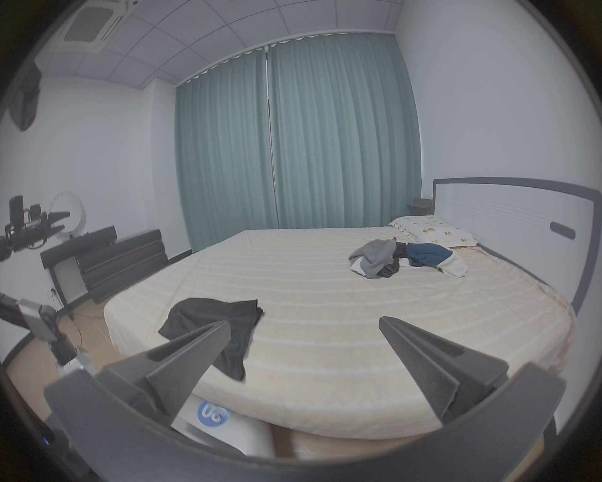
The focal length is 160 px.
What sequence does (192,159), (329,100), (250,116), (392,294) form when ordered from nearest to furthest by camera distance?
1. (392,294)
2. (329,100)
3. (250,116)
4. (192,159)

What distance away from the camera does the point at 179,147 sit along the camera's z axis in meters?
1.91

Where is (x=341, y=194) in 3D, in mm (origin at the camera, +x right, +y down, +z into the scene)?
(442, -502, 1686)

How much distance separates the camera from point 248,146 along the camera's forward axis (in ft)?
5.66

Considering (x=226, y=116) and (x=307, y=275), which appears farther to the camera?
(x=226, y=116)

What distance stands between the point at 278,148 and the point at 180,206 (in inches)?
70.05

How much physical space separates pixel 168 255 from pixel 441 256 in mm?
2922

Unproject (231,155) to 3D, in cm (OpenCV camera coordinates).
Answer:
(-86.5, -107.3, 179.5)

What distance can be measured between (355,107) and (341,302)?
75.12 inches

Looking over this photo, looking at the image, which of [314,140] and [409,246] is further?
[314,140]

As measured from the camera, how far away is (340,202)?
171.0cm

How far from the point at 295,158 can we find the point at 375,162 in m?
0.86

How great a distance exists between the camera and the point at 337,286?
0.60m

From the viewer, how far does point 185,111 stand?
1.73 metres

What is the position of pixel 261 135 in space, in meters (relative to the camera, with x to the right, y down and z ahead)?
(-0.458, -1.233, 1.660)

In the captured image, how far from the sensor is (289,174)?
1743 mm

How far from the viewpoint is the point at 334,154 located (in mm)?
1586

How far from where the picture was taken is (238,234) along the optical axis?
1.61 metres

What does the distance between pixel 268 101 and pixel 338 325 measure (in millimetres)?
2229

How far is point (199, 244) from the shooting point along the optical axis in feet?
7.57

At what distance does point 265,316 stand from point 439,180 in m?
1.73

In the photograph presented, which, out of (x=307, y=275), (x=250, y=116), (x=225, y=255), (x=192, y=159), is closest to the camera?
(x=307, y=275)

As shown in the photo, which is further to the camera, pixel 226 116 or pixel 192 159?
pixel 192 159
